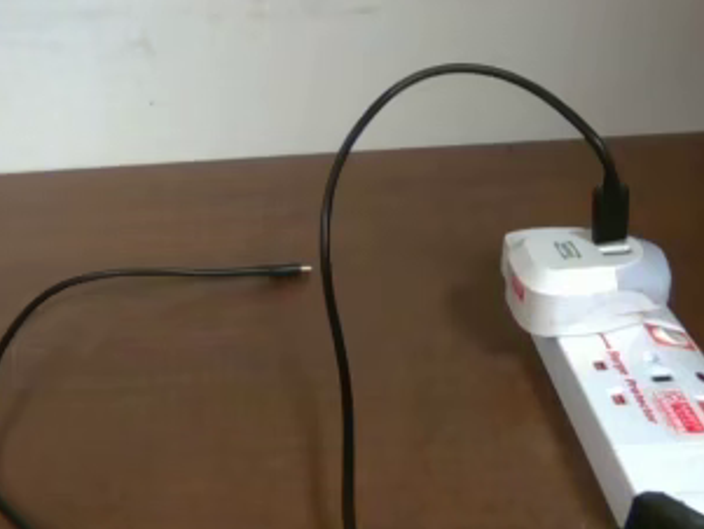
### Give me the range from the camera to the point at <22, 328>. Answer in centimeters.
41.6

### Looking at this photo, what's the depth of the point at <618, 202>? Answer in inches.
14.4

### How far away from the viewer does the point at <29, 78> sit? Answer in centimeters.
56.3

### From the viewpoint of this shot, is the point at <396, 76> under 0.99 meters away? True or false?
True.

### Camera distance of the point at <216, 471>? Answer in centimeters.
32.7

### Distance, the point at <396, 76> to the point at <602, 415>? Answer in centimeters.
34.9

